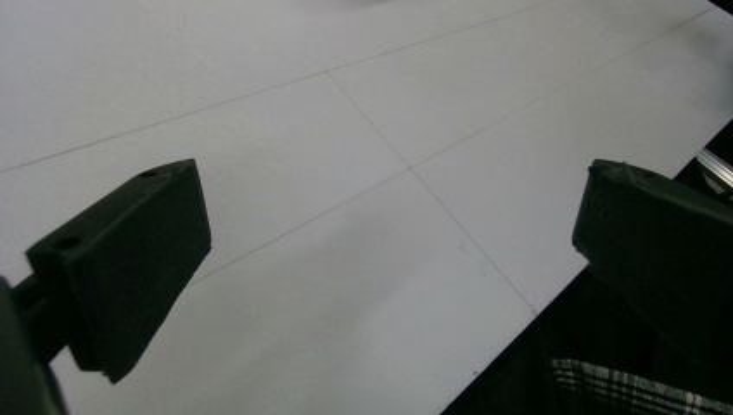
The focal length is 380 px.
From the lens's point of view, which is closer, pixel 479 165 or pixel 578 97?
pixel 479 165

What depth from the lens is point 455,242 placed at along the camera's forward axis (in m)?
0.211

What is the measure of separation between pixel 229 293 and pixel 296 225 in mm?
46

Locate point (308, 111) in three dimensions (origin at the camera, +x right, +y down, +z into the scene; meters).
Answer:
(-0.036, -0.060, 0.235)

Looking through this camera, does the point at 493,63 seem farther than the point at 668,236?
Yes

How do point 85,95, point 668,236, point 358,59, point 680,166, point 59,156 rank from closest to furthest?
point 668,236 < point 59,156 < point 85,95 < point 358,59 < point 680,166

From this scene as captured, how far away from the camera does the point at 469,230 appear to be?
0.217 metres

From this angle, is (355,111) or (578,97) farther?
(578,97)

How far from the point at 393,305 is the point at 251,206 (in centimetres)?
8.7

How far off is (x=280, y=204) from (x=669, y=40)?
0.473 meters

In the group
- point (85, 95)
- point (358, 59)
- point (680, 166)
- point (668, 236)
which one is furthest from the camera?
point (680, 166)

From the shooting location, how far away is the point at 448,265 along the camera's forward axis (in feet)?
0.663

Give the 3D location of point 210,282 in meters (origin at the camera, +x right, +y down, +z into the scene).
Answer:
(-0.070, 0.034, 0.168)

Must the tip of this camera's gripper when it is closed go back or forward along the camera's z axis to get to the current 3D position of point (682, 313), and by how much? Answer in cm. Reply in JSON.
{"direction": "back", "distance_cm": 4.0}

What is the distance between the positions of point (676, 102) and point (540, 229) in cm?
24.3

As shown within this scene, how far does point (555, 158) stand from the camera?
268 mm

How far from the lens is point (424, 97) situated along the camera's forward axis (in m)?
0.267

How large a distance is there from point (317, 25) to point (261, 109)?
0.326ft

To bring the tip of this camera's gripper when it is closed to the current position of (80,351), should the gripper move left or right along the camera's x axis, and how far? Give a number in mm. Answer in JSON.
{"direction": "left", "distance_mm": 50}

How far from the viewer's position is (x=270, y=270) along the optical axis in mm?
177

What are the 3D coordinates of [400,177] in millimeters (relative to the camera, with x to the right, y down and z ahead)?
(20, -18, 225)

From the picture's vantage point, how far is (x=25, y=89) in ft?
0.643

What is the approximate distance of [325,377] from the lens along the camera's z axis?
159 mm

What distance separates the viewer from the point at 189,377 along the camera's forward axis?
0.483 feet

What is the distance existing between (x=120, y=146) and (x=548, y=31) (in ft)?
1.216

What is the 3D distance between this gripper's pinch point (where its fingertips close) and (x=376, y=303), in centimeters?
9.0

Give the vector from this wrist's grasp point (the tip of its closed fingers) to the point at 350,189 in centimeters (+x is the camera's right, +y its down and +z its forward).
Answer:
(-1.4, -0.6, 10.5)
